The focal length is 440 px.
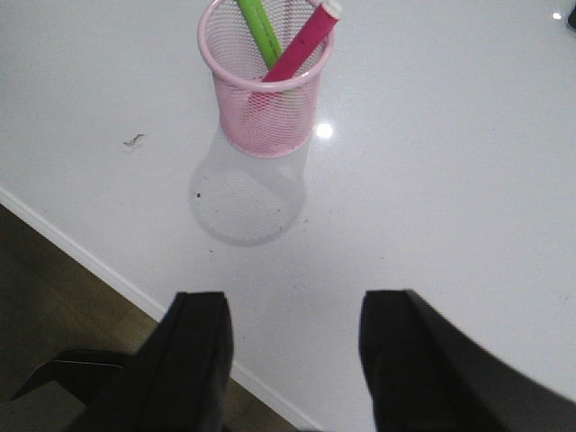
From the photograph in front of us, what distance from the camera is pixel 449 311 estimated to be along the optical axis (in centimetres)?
32.3

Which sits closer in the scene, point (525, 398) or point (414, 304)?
point (525, 398)

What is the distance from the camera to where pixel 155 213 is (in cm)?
34.7

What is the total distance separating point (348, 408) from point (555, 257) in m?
0.194

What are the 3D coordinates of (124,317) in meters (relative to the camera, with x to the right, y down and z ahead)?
(-0.373, 0.259, 1.036)

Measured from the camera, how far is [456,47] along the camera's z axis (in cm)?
41.8

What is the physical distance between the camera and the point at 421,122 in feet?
1.262

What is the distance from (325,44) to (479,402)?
261mm

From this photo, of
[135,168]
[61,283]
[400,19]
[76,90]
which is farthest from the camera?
[61,283]

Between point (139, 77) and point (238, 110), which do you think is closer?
point (238, 110)

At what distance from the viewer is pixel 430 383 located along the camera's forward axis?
8.4 cm

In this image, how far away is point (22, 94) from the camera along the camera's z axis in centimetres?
38.6

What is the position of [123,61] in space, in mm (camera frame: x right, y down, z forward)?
(-145, -130, 402)

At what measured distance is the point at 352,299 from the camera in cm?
32.5

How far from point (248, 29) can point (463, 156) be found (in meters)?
0.202

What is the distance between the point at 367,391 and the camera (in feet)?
0.988

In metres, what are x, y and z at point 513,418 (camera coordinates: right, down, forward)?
(0.034, 0.032, 0.067)

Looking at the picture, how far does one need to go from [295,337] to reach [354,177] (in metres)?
0.135

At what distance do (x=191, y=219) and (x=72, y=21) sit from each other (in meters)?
0.234

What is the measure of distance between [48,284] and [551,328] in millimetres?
1061

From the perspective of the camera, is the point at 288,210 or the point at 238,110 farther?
the point at 288,210

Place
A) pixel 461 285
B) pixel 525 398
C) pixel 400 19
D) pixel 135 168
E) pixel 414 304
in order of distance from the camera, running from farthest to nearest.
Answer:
pixel 400 19
pixel 135 168
pixel 461 285
pixel 414 304
pixel 525 398

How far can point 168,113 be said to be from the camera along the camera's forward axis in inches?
15.04
